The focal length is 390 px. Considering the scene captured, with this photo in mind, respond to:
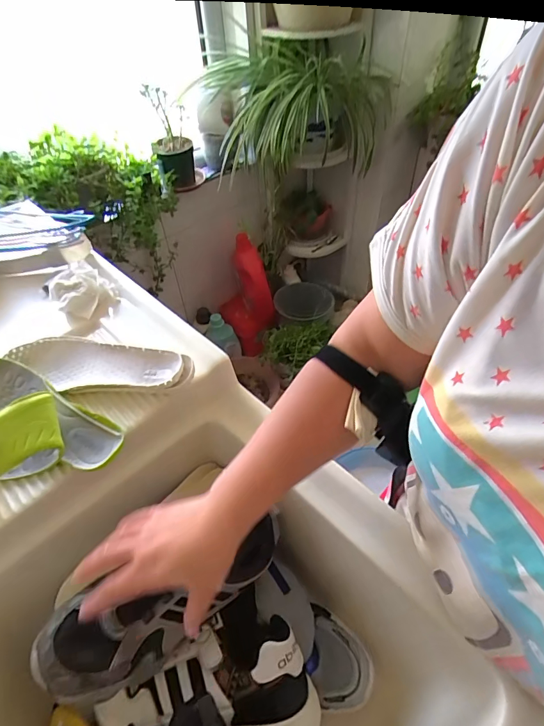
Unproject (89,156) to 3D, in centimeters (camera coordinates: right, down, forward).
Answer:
(-49.5, -55.9, 106.1)

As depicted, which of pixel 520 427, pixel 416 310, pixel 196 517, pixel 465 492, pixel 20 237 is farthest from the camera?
pixel 20 237

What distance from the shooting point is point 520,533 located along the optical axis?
8.41 inches

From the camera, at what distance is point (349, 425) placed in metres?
0.34

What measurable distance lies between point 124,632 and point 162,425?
213 millimetres

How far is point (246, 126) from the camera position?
4.056 ft

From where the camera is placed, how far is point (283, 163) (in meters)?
1.29

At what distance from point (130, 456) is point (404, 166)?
4.965 feet

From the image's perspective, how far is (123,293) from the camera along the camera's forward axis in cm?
62.8

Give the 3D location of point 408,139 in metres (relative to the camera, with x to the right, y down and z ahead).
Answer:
(0.496, -0.816, 1.430)

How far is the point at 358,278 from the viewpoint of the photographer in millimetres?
1987

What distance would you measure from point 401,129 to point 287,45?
471mm

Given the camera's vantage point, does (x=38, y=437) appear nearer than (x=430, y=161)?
Yes

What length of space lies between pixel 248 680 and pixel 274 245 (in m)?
1.58

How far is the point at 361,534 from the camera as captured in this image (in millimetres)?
399

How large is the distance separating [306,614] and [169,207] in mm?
1250

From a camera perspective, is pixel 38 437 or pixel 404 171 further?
pixel 404 171

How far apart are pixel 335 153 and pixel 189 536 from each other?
152.4cm

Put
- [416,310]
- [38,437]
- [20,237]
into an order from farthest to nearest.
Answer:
1. [20,237]
2. [38,437]
3. [416,310]

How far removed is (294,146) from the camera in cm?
127.2

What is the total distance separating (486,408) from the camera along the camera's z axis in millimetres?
231

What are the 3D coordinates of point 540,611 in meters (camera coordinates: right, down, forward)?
(0.141, 0.131, 0.206)
